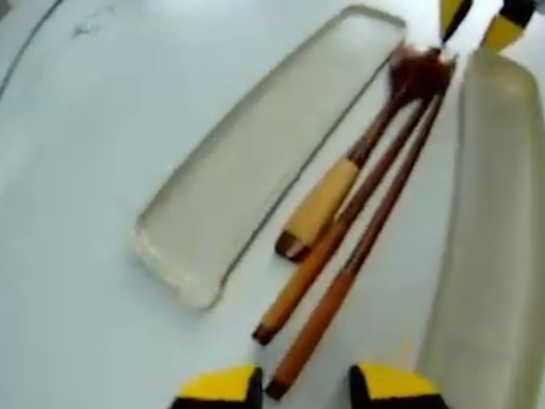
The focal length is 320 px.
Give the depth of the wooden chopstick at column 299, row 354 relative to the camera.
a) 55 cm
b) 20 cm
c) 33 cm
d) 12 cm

d

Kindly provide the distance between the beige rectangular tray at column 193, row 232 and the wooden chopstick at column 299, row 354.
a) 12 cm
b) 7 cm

b

